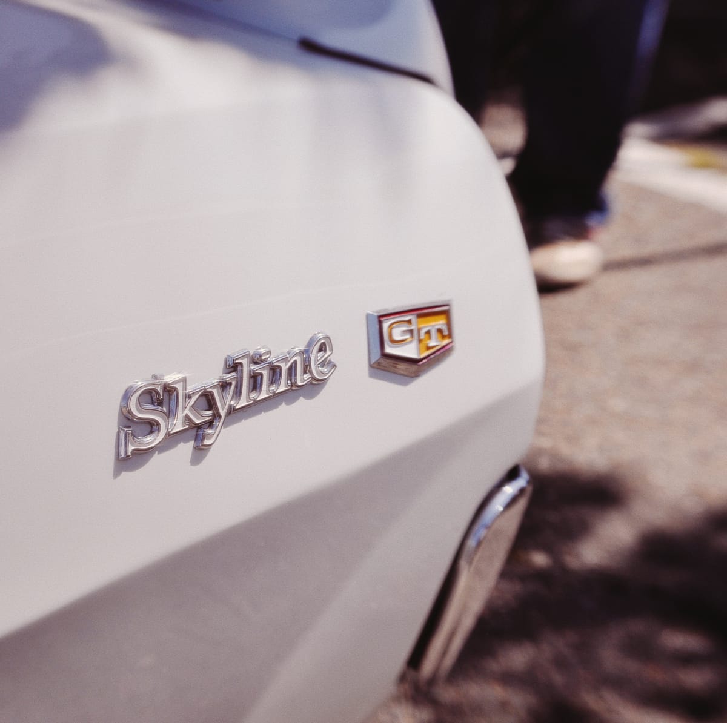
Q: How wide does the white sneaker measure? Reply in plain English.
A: Roughly 0.116 m.
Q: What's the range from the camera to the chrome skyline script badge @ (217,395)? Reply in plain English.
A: Close to 0.620 m.
